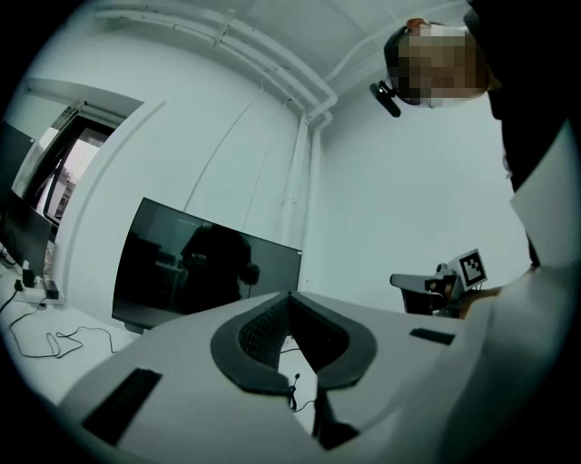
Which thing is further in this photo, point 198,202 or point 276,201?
point 276,201

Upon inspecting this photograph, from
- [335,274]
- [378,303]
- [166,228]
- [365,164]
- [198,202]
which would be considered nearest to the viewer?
[166,228]

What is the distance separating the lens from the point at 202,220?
1.266ft

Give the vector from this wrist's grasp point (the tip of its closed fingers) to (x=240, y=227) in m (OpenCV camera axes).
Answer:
(-0.274, -0.065, 0.587)

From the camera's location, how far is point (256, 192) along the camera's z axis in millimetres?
800

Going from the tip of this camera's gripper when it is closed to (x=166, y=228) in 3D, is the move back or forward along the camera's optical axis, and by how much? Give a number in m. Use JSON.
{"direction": "forward", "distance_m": 0.205}

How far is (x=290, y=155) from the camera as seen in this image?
3.523 ft

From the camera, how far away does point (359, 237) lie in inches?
36.17

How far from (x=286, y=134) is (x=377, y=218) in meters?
1.045

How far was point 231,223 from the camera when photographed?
672mm

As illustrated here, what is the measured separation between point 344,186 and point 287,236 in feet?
2.535

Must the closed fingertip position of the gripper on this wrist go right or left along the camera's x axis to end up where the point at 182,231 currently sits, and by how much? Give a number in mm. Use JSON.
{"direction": "left", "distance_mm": 326}

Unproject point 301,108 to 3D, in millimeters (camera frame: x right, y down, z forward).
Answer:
(130, -1384, 1241)

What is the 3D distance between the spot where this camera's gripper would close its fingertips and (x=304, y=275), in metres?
0.731

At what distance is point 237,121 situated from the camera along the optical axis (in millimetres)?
780

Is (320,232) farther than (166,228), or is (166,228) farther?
(320,232)

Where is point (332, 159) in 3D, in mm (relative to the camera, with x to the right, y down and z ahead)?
(471, -784, 1389)

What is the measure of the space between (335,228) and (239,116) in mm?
1153

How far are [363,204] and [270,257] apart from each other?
33.36 inches

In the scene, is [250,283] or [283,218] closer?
[250,283]

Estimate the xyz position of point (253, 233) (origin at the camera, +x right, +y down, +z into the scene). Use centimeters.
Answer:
(-20.3, 1.9, 74.2)

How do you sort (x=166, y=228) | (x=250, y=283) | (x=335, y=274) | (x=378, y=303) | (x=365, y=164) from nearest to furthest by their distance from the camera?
(x=166, y=228)
(x=250, y=283)
(x=378, y=303)
(x=335, y=274)
(x=365, y=164)

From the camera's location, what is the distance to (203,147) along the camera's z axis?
619mm

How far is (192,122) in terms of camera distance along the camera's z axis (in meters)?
0.574

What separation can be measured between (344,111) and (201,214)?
221.5 cm

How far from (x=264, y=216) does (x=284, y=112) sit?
1175 mm

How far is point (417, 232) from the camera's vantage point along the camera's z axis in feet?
2.087
